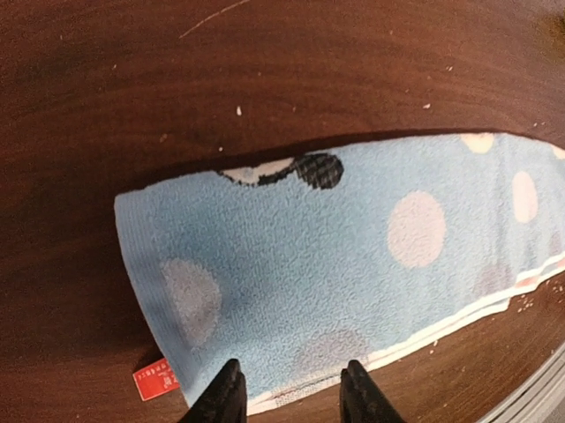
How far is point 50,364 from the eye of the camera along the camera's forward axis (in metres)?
0.11

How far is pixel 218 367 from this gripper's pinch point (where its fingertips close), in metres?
0.05

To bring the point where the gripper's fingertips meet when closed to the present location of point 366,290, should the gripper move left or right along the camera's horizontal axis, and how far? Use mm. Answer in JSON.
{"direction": "right", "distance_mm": 40}

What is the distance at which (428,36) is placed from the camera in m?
0.17

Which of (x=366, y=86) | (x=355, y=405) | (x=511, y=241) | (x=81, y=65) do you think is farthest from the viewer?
(x=511, y=241)

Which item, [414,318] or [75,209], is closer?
[75,209]

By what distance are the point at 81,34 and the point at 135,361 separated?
17.8 cm

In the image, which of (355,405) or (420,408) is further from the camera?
(420,408)

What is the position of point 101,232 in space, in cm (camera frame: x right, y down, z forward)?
(-9.0, 0.6, 12.2)

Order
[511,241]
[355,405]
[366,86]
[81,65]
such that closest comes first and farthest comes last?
[355,405] < [81,65] < [366,86] < [511,241]

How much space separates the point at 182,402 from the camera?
0.437 ft

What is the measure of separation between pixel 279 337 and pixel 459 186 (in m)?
0.14

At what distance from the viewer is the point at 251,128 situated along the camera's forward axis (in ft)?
0.46

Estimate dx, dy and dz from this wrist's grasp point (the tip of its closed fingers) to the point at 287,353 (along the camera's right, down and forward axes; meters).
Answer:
(-0.002, 0.015, 0.047)

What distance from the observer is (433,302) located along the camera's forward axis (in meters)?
0.17

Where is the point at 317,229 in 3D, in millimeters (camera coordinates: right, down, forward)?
(13, 4, 136)

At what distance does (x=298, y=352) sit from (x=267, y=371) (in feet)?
0.06

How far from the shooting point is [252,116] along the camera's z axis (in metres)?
0.14

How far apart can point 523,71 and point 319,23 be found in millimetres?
233

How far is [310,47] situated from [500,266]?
0.20m

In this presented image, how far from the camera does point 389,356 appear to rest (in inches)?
6.41

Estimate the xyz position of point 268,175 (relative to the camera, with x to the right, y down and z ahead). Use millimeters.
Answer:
(-9, -19, 125)

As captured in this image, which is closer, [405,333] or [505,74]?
[405,333]

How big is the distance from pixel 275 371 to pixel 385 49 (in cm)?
20.0

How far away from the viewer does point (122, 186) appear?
12.5cm

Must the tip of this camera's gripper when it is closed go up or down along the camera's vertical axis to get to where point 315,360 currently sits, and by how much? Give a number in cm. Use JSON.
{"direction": "down", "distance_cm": 2.2}

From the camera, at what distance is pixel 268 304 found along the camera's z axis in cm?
13.4
